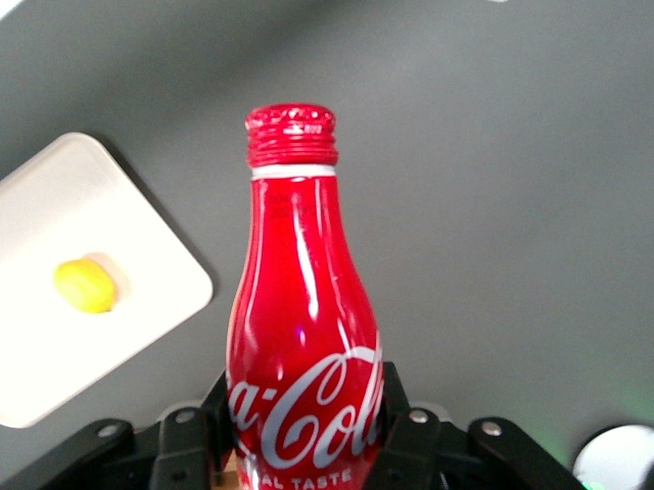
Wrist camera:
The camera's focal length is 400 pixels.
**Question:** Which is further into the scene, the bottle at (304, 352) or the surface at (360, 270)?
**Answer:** the surface at (360, 270)

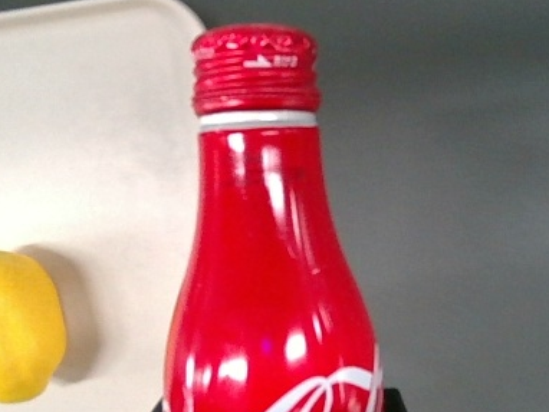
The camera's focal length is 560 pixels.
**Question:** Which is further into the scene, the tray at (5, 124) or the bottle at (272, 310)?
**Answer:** the tray

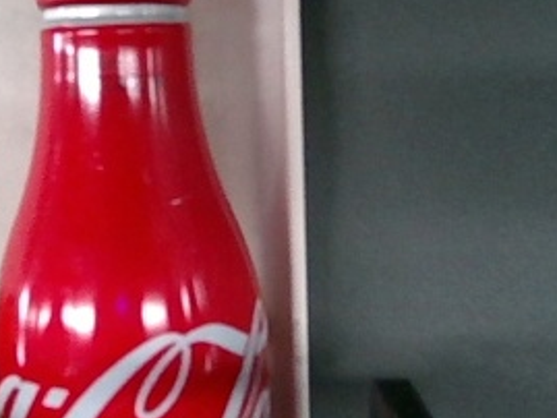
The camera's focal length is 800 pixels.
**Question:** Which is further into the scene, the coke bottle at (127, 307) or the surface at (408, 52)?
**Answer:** the surface at (408, 52)

